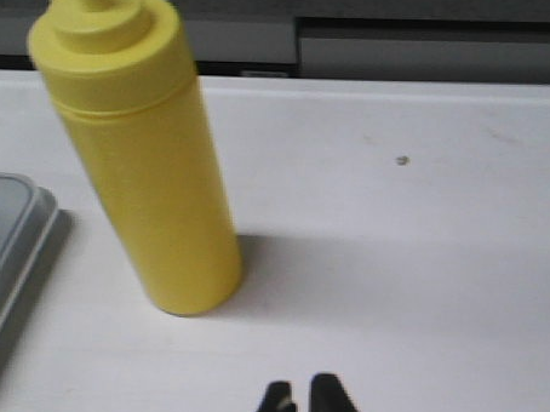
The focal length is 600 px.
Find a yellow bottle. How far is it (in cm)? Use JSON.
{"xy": [107, 46], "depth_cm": 22.2}
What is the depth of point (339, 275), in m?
0.362
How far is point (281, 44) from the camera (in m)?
0.480
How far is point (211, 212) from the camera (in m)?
0.294
